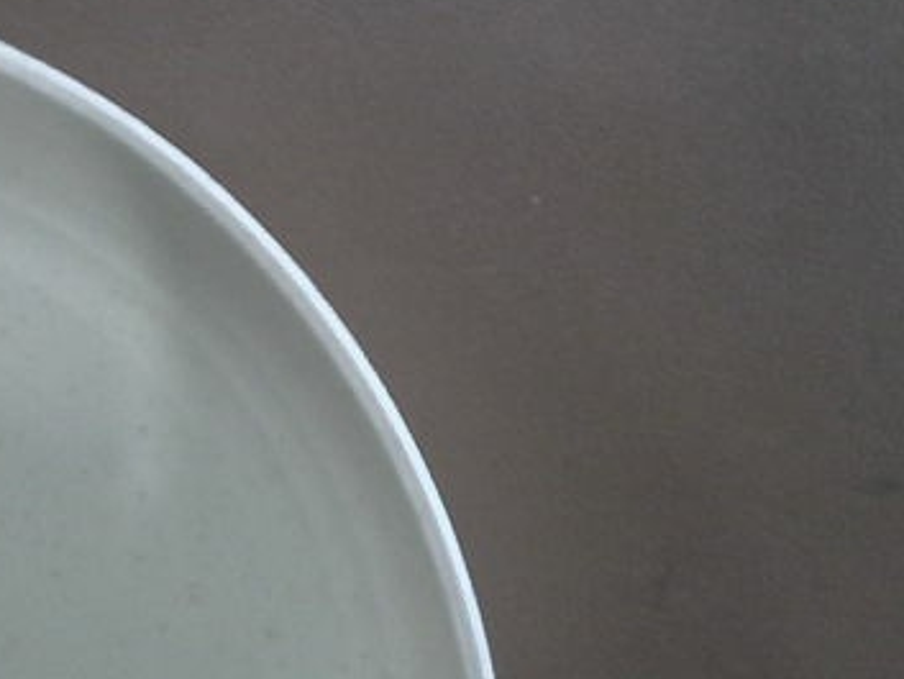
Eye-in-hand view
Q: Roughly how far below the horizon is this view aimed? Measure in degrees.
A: 84
